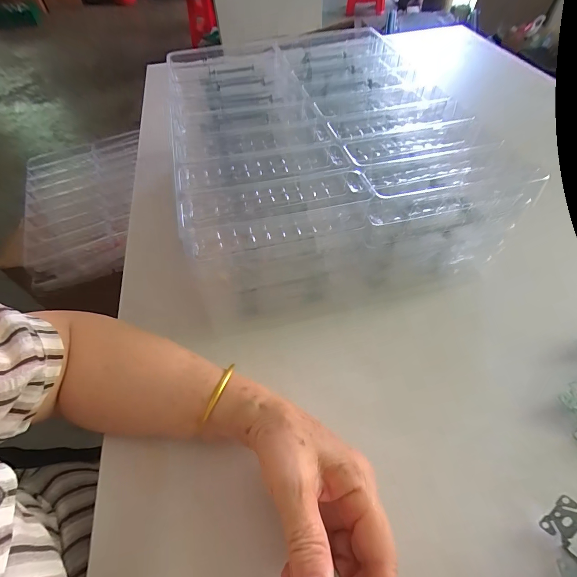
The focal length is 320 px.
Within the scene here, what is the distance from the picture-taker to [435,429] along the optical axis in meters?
0.311

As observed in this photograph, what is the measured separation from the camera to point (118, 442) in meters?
0.307

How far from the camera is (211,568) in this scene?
259 mm

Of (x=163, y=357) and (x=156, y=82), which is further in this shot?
(x=156, y=82)

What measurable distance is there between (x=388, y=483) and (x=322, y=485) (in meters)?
0.109

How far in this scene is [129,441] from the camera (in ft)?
1.004

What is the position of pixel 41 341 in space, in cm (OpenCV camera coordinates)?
(-20.2, 4.4, 26.6)

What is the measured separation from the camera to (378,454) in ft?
1.000

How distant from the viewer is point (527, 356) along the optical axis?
0.343 m

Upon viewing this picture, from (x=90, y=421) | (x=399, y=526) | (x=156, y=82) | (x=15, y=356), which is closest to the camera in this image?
(x=15, y=356)

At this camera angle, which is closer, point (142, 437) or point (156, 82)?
point (142, 437)

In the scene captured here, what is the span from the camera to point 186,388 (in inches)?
10.74

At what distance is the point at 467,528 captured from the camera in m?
0.263

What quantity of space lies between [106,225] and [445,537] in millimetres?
780

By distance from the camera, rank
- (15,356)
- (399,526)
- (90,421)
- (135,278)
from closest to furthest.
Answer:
1. (15,356)
2. (399,526)
3. (90,421)
4. (135,278)

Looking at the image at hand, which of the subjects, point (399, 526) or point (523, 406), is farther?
point (523, 406)

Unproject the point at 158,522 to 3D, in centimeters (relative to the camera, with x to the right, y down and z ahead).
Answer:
(-11.2, 20.2, 28.0)

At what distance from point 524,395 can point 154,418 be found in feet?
1.157

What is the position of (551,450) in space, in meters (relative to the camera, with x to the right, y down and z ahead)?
(0.234, 0.144, 0.289)

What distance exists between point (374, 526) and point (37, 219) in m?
0.882

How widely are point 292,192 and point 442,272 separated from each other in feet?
0.671

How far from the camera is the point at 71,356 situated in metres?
0.289

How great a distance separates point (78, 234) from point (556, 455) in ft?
2.819
